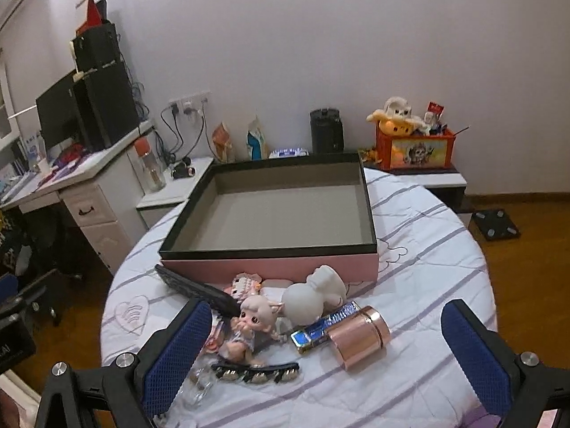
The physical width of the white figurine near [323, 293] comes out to 3.7 cm.
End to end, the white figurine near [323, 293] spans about 7.0 cm.
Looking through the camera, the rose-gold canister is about 23.6 cm away.
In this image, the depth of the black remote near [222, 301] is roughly 27.0 cm.
